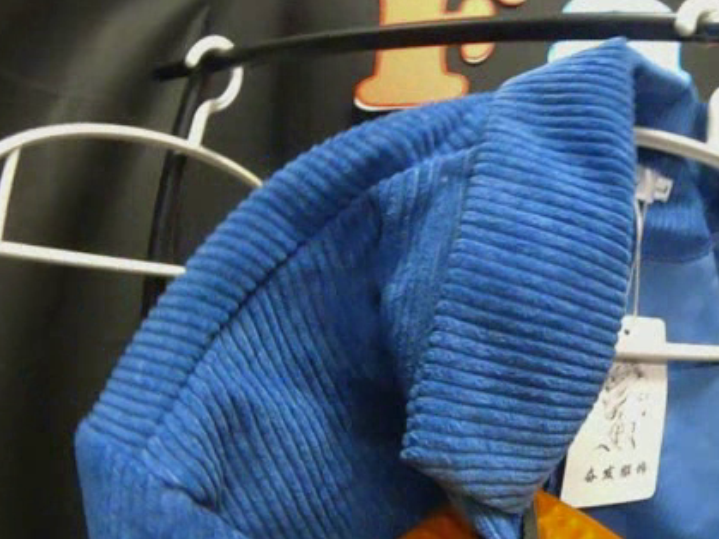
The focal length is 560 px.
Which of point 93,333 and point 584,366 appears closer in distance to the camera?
point 584,366

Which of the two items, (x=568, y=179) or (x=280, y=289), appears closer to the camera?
(x=568, y=179)

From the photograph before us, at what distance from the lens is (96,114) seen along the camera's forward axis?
72.6 cm

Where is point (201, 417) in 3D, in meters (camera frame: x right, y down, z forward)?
(-0.040, 0.040, 0.127)

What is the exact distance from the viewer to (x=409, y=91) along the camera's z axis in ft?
2.640

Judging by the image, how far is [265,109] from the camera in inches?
35.69

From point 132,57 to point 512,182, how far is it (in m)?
0.862

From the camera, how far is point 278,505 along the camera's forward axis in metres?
0.130

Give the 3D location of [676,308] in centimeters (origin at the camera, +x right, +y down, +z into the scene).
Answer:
(12.2, 1.9, 18.7)

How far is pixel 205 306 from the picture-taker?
13.6 centimetres

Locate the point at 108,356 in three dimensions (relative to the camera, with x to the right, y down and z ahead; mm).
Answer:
(-407, 156, 802)

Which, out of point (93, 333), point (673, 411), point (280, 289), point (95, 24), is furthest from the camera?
point (93, 333)

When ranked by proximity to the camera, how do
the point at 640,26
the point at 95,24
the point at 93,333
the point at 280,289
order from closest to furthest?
the point at 280,289, the point at 640,26, the point at 95,24, the point at 93,333

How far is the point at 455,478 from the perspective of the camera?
0.107 meters

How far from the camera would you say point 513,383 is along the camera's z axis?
0.365 feet

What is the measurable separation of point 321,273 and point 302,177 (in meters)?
0.028

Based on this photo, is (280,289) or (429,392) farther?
(280,289)

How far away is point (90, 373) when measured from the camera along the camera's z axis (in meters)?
0.753

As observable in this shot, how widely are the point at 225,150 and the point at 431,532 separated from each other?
90.4 cm

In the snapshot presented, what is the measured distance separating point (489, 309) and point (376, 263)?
3.8 cm

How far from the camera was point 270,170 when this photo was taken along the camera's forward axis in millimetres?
903
